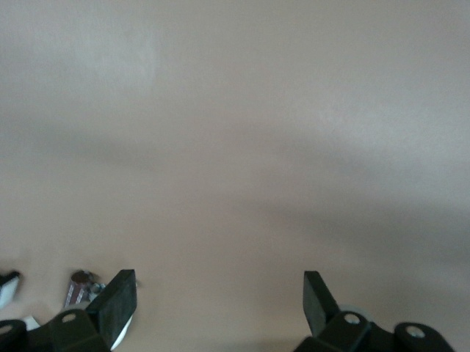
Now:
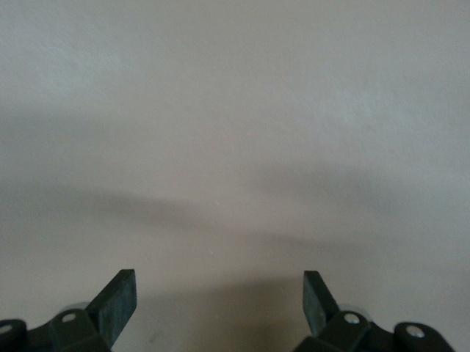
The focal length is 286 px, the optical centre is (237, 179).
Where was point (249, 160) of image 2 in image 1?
[352, 262]
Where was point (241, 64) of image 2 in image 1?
[358, 204]
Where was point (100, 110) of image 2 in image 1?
[262, 228]
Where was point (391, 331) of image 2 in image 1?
on the gripper
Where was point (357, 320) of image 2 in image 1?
on the gripper
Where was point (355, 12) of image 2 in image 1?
[439, 175]
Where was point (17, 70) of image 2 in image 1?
[214, 202]
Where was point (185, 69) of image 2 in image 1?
[321, 206]
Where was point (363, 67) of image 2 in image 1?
[438, 208]
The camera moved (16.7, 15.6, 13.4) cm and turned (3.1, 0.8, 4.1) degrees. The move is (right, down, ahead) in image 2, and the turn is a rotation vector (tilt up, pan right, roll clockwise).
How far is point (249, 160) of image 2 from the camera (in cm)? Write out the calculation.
Same point in image 1: (352, 262)
Lens distortion: small
Corrected for the turn = (352, 262) rotated by (-3.1, -0.8, -4.1) degrees = (355, 270)
Disparity in y = 270 − 160 = 110 px
Pixels from centre = 270 − 179 = 91 px
Depth = (focal length × move down − pixels from centre × move ahead) / disparity = (286 × 15.6 − 91 × 13.4) / 110 = (4461.6 − 1219.4) / 110 = 3242.2 / 110 = 29.5 cm
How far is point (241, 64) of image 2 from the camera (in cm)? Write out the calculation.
Same point in image 1: (358, 204)
Lens distortion: small
Corrected for the turn = (358, 204) rotated by (-3.1, -0.8, -4.1) degrees = (356, 211)
Disparity in y = 211 − 64 = 147 px
Pixels from centre = 211 − 179 = 32 px
Depth = (focal length × move down − pixels from centre × move ahead) / disparity = (286 × 15.6 − 32 × 13.4) / 147 = (4461.6 − 428.8) / 147 = 4032.8 / 147 = 27.4 cm
